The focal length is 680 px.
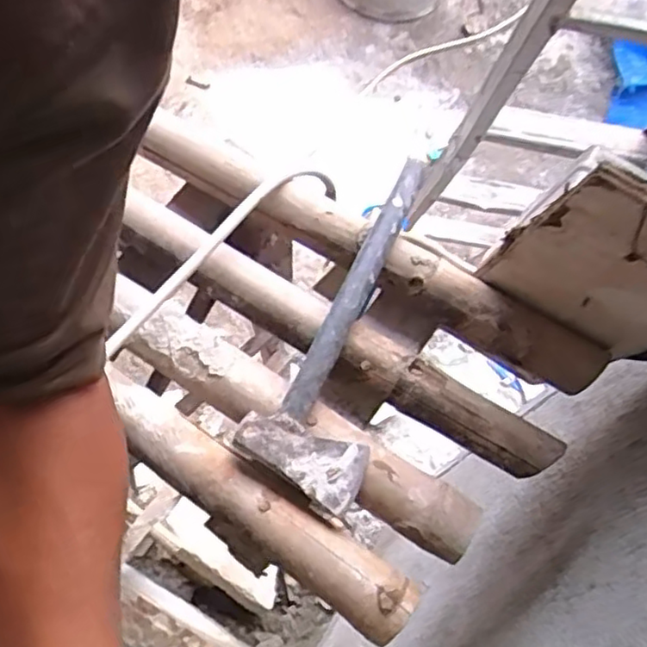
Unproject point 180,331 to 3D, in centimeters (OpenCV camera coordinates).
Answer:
(-10.9, 0.6, 51.3)

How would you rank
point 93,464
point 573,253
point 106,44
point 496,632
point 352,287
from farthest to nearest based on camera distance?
point 496,632, point 352,287, point 573,253, point 93,464, point 106,44

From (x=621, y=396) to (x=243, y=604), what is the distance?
1.582 m

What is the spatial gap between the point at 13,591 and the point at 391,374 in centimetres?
30.8

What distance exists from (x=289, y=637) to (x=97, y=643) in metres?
1.906

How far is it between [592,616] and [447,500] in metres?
0.118

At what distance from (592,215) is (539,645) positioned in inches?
12.33

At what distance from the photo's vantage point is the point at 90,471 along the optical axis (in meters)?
0.304

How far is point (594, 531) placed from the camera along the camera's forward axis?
518 mm

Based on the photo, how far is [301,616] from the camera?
2038 millimetres

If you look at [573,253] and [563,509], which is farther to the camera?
[563,509]

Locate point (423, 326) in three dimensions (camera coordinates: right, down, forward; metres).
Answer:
(0.083, 0.002, 0.567)

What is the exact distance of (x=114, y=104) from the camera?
222mm

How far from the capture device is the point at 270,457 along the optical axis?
464 millimetres

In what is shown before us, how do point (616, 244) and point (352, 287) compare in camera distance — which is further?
point (352, 287)

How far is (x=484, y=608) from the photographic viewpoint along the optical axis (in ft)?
2.218

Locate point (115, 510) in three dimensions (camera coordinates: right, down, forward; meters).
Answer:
(-0.097, 0.088, 0.311)

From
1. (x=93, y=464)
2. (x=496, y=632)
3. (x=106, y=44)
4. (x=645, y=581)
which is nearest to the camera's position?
(x=106, y=44)

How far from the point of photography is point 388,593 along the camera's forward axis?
17.61 inches

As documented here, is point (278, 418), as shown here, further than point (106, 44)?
Yes

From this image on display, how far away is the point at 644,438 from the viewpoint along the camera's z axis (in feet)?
1.821

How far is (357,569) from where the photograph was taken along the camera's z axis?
17.87 inches

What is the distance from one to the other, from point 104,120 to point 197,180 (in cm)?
37.2
